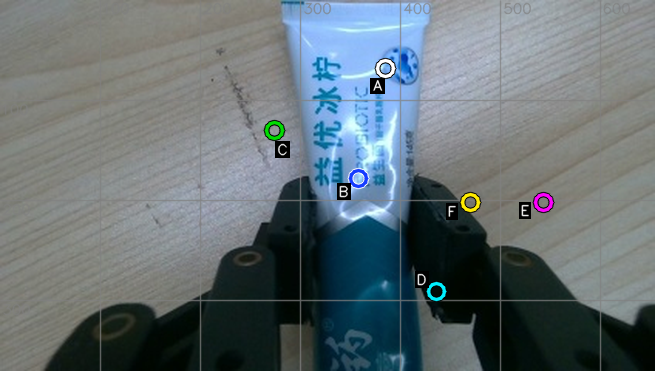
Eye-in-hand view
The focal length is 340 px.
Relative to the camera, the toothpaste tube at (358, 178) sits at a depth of eight centimetres.
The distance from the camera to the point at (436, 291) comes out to seven centimetres.
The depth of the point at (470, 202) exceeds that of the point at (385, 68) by three centimetres.
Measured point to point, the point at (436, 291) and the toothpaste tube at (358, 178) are three centimetres apart.
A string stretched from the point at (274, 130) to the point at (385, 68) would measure five centimetres.
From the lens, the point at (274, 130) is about eleven centimetres away.
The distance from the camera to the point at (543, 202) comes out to eleven centimetres.
